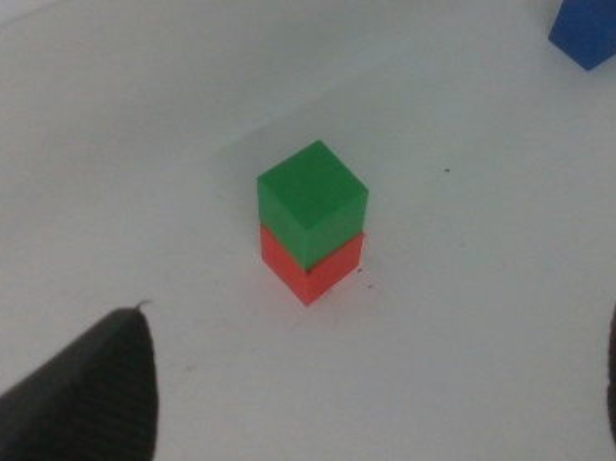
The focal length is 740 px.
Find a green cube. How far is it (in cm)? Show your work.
Pixel: (312, 191)
Edges: (279, 165), (345, 241)
Size in the image = √((345 − 279)² + (241 − 165)²) = 101 px
Real size ≈ 6.6 cm
Distance from the camera = focal length × real size / size in the image = 740 × 6.6 / 101 = 48.4 cm
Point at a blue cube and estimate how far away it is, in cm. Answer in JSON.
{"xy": [597, 18], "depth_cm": 63.9}
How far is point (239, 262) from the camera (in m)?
0.542
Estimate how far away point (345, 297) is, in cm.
53.2
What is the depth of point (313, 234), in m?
0.446
